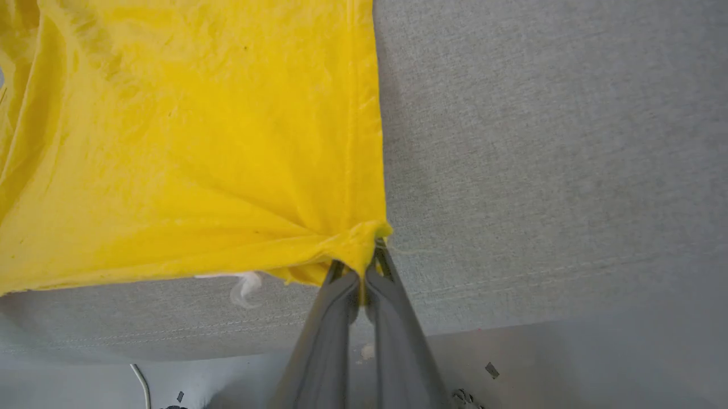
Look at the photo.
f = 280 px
- I need to know: is point 190,333 nearer the camera than point 251,124 is? (yes/no)
- No
- Estimate the distance between the camera and point 650,232. Answer in centimeters. No need to be exact.
- ~13 cm
- Measure point 147,321 to point 251,124, straight line. Answer in centimeters. No need to be exact.
- ~16 cm
- What distance is point 559,115 from the camera at in centimeters? No need to be exact.
- ~13 cm
- Distance of point 486,174 from the lens in centimeters? No need to be exact.
- ~14 cm
- Could you check if point 147,321 is closer to the camera than 10 cm? (yes/no)
- No
- What is the direct line distance between point 486,174 and point 559,115 in centimeters? No need to be exact.
- ~4 cm
- What's the camera's distance to point 278,306 in centimeters? No need to be exact.
- ~17 cm
